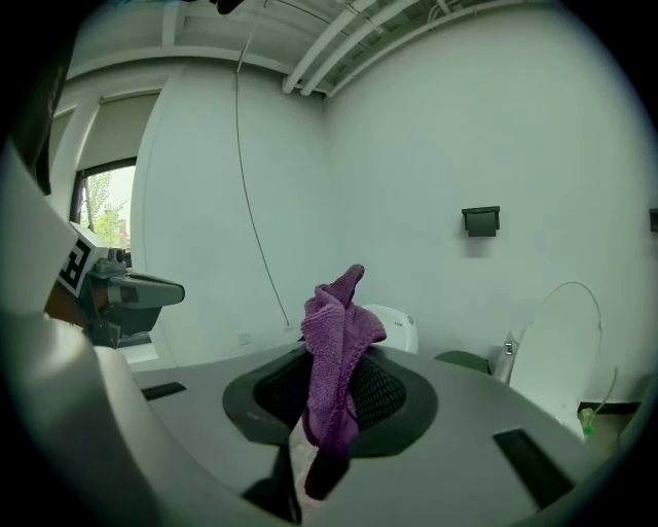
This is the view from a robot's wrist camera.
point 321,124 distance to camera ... 130 cm
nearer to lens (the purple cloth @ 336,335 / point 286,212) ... The purple cloth @ 336,335
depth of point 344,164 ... 125 cm
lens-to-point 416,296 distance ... 93 cm
